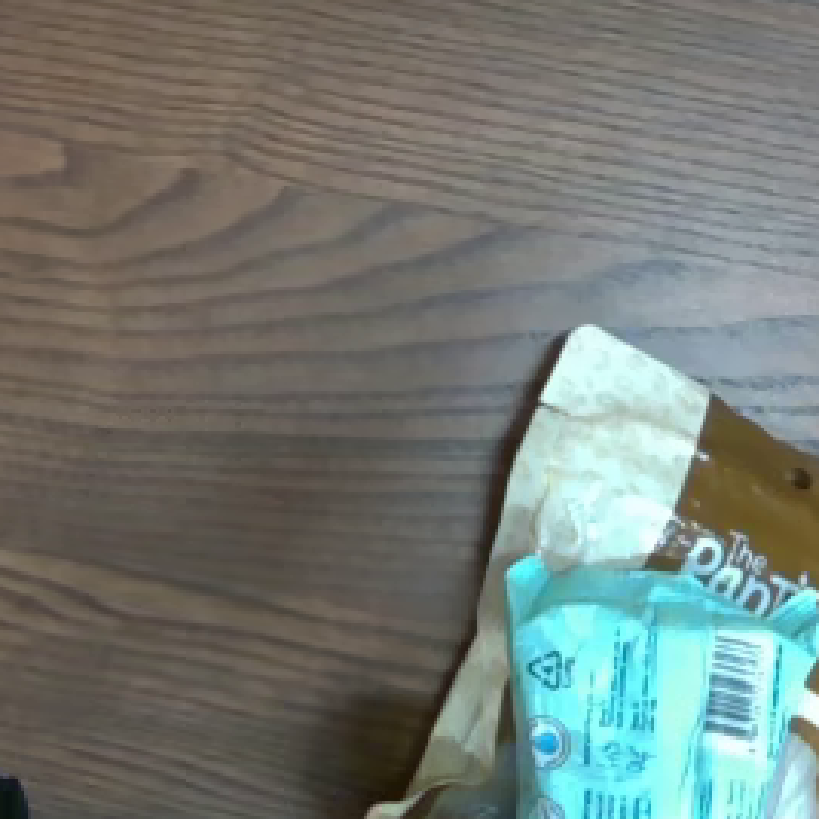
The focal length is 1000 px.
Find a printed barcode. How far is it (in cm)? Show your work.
Pixel: (734, 710)
Endpoints: (731, 738), (746, 635)
Size in pixels = sqrt((746 - 731)**2 + (738 - 635)**2) = 104 px
Physical size ~ 2.5 cm
Distance from the camera = focal length * physical size / size in pixels = 1000 * 2.5 / 104 = 24.0 cm
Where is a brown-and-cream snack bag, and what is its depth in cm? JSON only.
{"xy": [652, 487], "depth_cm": 26.2}
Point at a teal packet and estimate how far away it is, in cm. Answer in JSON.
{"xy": [658, 676], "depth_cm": 24.3}
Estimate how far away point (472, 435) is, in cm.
29.7
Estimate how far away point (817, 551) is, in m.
0.268
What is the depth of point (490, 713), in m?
0.295
